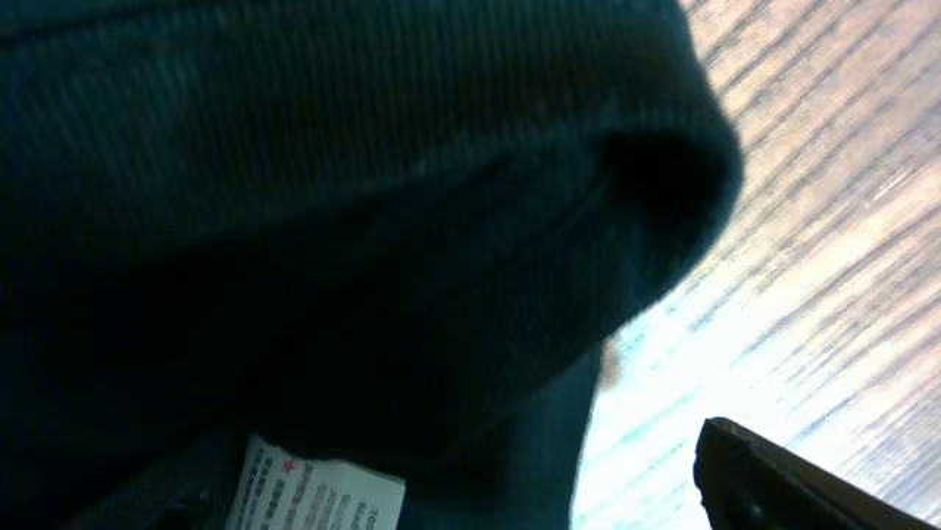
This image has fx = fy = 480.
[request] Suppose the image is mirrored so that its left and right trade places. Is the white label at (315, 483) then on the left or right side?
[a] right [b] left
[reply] [a]
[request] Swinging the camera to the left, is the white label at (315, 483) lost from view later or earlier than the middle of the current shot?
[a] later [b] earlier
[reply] [a]
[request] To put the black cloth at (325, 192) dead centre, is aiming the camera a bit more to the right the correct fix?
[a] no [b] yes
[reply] [a]
